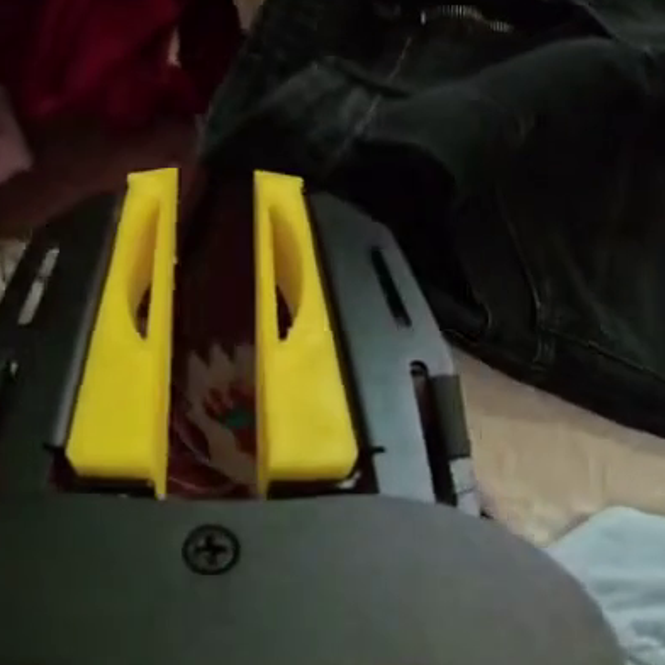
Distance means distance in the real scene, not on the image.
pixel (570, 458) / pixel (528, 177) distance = 0.245 meters
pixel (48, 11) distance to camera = 0.215 meters
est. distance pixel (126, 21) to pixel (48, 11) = 0.066 meters
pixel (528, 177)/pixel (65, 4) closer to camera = pixel (65, 4)
